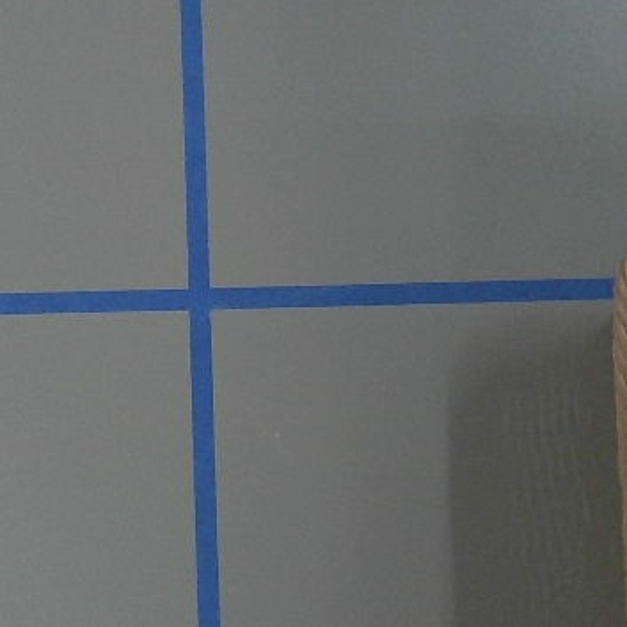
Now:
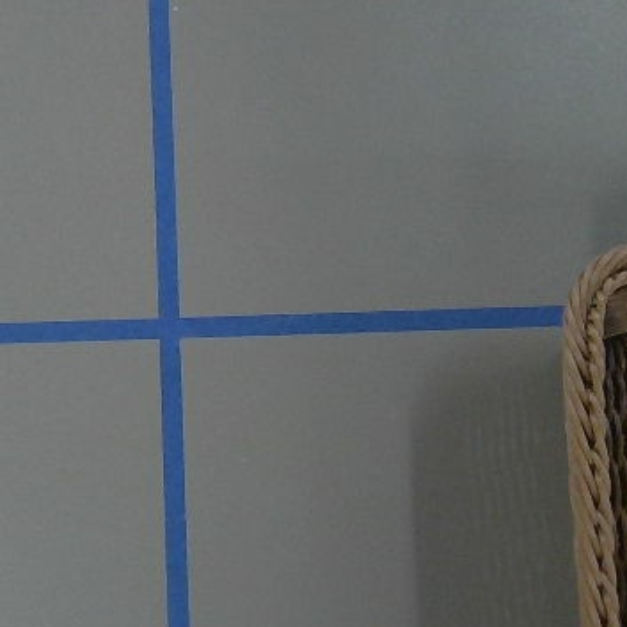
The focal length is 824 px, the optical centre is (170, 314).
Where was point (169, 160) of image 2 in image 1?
[200, 125]
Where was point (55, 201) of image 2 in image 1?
[82, 166]
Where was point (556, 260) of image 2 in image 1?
[600, 231]
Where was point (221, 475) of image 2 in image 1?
[251, 450]
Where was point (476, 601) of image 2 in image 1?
[513, 581]
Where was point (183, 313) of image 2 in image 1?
[214, 283]
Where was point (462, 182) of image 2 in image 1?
[504, 149]
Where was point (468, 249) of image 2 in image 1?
[509, 219]
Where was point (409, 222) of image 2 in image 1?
[448, 191]
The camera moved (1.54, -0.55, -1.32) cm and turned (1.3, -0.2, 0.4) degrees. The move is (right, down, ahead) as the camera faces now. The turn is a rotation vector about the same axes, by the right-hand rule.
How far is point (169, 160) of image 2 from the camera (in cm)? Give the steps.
Same point in image 1: (200, 125)
Lens distortion: small
With the camera's turn undone = (200, 125) rotated by (-1.3, 0.2, -0.4) degrees = (201, 144)
Disparity in x = 201 - 169 = 32 px
Pixels from centre = 201 - 170 = 31 px
Depth = (focal length * move right - pixels from centre * move ahead) / disparity = (824 * 1.54 - 31 * (-1.32)) / 32 = (1268.96 - (-40.92)) / 32 = 1309.88 / 32 = 40.9 cm
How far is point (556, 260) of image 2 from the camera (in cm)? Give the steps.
Same point in image 1: (600, 231)
Lens distortion: small
With the camera's turn undone = (600, 231) rotated by (-1.3, 0.2, -0.4) degrees = (602, 247)
Disparity in x = 602 - 556 = 46 px
Pixels from centre = 602 - 170 = 432 px
Depth = (focal length * move right - pixels from centre * move ahead) / disparity = (824 * 1.54 - 432 * (-1.32)) / 46 = (1268.96 - (-570.24)) / 46 = 1839.2 / 46 = 40.0 cm
